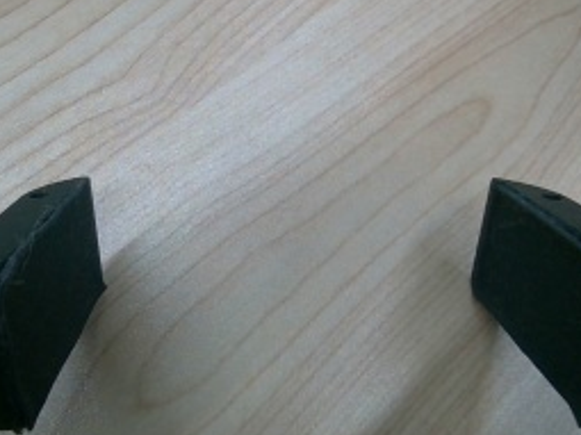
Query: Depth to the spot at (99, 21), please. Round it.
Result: 12 centimeters
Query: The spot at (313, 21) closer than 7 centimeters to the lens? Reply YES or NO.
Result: NO
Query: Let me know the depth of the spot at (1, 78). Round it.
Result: 12 centimeters
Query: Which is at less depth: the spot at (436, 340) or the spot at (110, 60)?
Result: The spot at (436, 340)
